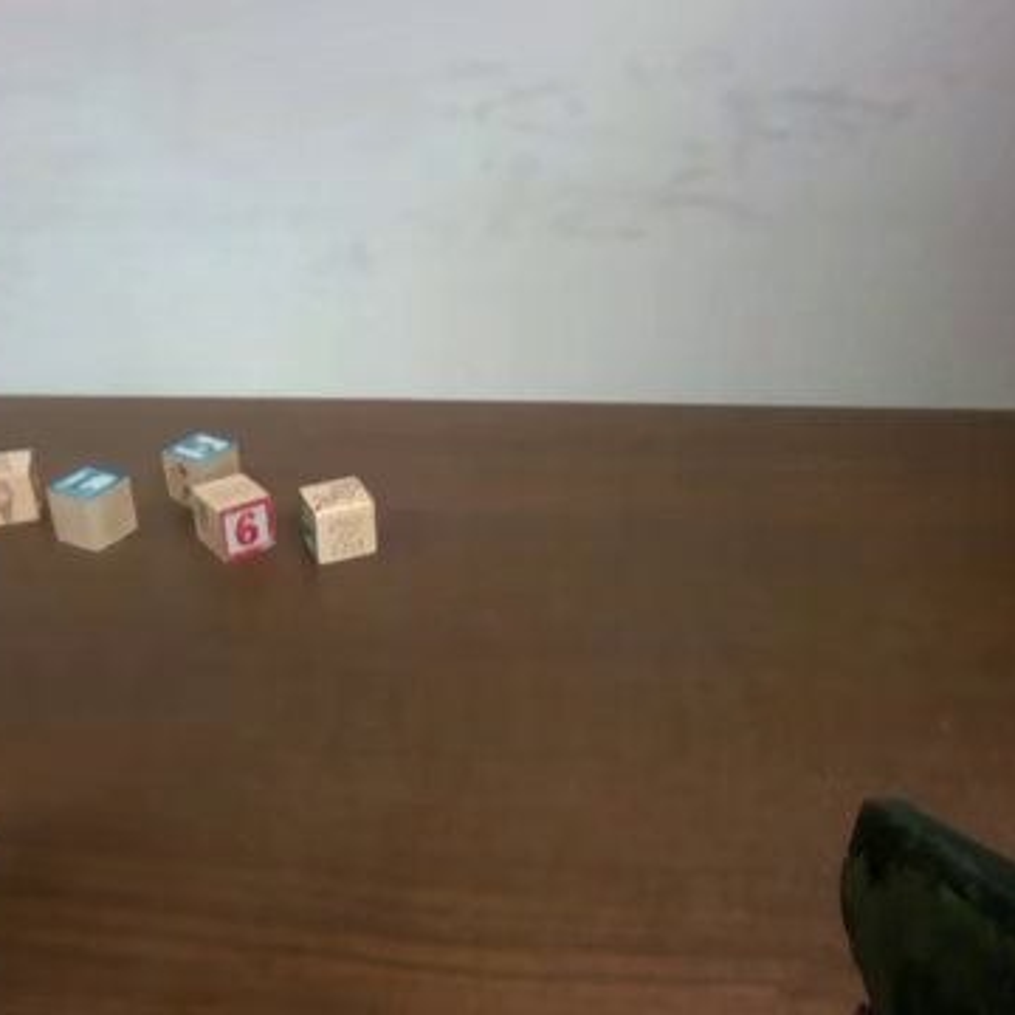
Question: Is the bird block @ [232, 506] wider than a width of 2 centimeters? Reply YES or NO.
Answer: YES

Question: If we moved the bird block @ [232, 506] instead of the camera, which way sideways would it need to go to be horizontally centred in the photo?
Answer: Right

